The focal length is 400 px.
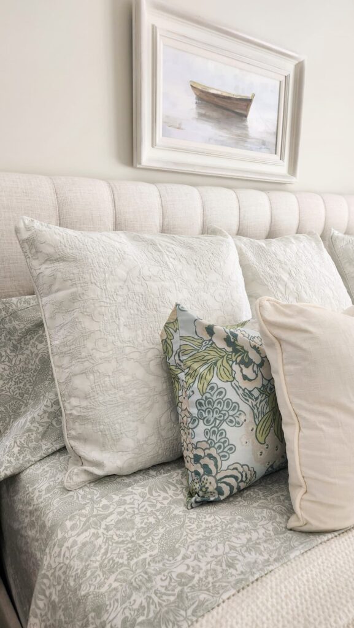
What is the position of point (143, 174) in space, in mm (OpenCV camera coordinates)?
(-112, -471, 1361)

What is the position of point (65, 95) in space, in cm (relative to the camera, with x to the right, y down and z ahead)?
(-32, -63, 116)

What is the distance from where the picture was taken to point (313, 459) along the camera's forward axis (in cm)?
63

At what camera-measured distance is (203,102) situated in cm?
142

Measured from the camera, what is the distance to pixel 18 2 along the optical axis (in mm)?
1058

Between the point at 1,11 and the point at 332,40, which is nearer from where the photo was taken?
the point at 1,11

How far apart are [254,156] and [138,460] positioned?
4.22 ft

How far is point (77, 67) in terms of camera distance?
46.1 inches

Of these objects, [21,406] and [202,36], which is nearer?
[21,406]

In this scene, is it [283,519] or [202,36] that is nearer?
[283,519]

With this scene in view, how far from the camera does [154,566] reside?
56 cm

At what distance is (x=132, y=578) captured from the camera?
55 cm

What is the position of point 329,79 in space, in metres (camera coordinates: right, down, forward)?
(0.70, -1.07, 1.84)

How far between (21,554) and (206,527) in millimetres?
387

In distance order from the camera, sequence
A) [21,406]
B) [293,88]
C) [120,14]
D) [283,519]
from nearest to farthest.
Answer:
1. [283,519]
2. [21,406]
3. [120,14]
4. [293,88]

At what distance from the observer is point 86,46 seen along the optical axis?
1178mm

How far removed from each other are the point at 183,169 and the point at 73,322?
0.86m

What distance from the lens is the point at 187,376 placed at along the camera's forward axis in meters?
0.73

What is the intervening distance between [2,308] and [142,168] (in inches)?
26.9

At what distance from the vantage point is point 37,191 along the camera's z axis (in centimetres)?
102

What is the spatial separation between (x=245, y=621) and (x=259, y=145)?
1.56 metres

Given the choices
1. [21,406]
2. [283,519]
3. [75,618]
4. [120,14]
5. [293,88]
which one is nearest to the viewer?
[75,618]

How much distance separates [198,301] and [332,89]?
61.5 inches
